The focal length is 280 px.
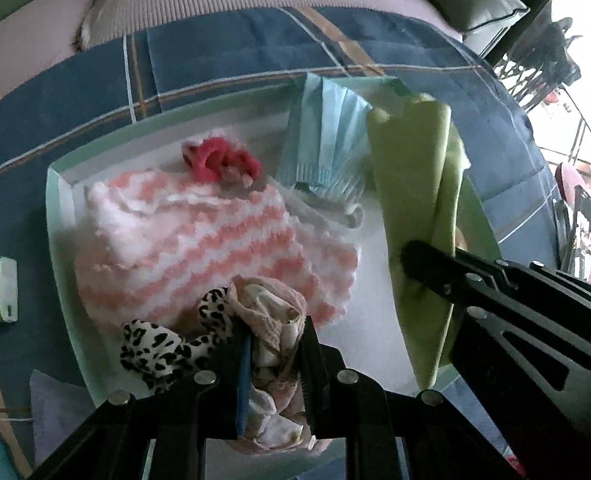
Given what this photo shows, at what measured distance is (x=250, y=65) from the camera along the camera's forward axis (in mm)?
218

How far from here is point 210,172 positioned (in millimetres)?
148

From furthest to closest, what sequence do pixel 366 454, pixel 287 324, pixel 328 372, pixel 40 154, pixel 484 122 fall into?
pixel 484 122 > pixel 40 154 > pixel 287 324 > pixel 328 372 > pixel 366 454

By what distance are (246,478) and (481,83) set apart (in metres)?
0.500

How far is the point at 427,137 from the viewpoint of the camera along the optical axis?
0.427 ft

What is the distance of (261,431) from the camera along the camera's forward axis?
8.6 cm

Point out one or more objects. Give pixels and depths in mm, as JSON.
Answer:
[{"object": "tray", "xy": [59, 223], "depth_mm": 128}, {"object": "blue blanket", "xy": [227, 46], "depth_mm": 223}, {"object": "pinkish cloth", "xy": [272, 309], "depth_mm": 108}, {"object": "leopard scrunchie", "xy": [163, 346], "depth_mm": 97}]

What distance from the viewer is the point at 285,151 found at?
0.168 meters

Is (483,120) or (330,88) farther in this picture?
(483,120)

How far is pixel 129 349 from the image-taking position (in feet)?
0.320

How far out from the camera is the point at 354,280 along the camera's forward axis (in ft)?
0.573

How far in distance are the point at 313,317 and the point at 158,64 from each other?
0.837 feet

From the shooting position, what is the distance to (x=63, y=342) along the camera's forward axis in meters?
0.128

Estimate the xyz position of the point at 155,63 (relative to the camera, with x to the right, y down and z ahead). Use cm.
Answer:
(-12.7, -17.0, 20.1)

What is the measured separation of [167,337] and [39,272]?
0.135m

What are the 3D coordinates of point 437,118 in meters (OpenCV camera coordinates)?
(0.079, -0.067, 0.129)

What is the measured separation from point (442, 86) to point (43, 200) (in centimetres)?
41.8
